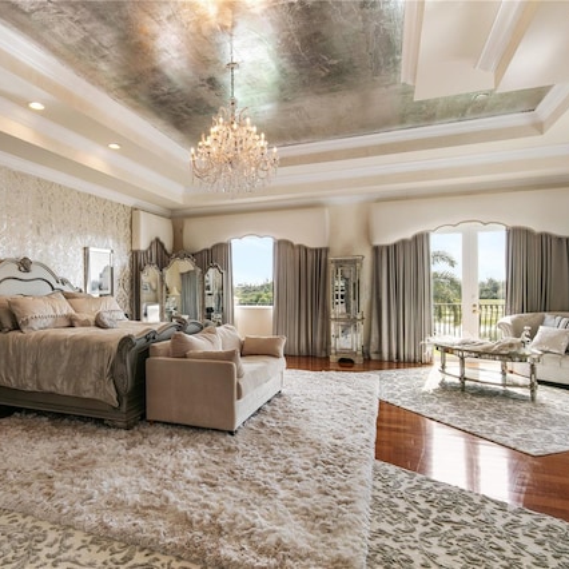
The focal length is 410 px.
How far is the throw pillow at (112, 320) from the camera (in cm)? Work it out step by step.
Edge pixels: (94, 320), (126, 318)
Actual span ≈ 35.0 cm
Span in pixels = sqrt((126 - 94)^2 + (320 - 318)^2) = 32 px
Depth = focal length * actual span / span in pixels = 410 * 35.0 / 32 = 448.4 cm
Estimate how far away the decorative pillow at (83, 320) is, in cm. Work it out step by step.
Edge pixels: (69, 319), (95, 319)
Actual span ≈ 28.1 cm
Span in pixels = 95 - 69 = 26 px
Depth = focal length * actual span / span in pixels = 410 * 28.1 / 26 = 443.1 cm
